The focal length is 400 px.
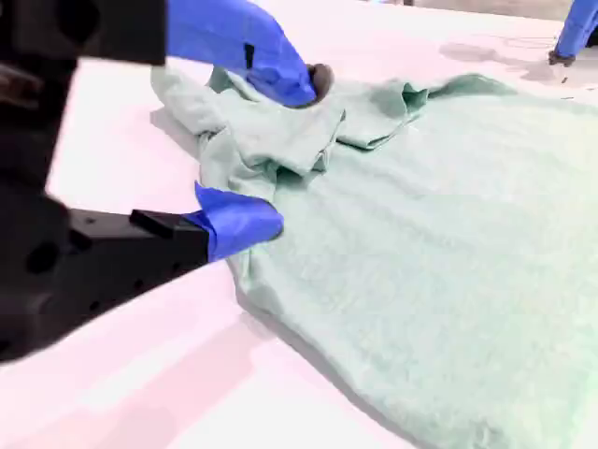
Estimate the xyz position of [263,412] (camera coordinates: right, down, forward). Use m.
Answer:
(-0.018, 0.068, 0.129)

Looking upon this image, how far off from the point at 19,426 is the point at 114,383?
27 mm

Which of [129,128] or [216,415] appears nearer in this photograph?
[216,415]

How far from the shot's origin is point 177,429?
0.409 feet

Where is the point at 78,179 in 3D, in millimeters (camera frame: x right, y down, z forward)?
(-141, -24, 239)

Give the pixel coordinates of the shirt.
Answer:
(439, 243)

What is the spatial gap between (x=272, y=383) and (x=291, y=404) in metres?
0.010

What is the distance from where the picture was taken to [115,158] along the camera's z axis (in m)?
0.261

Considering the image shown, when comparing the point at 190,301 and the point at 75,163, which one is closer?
the point at 190,301

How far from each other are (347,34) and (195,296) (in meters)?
0.503

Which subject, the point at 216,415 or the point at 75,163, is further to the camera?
the point at 75,163

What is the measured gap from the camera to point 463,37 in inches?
20.68

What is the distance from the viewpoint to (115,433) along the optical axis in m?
0.124

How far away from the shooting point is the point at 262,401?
0.433 feet

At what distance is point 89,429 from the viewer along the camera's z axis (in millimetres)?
125

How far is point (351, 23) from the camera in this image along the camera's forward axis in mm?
600

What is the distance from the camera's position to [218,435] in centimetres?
12.3
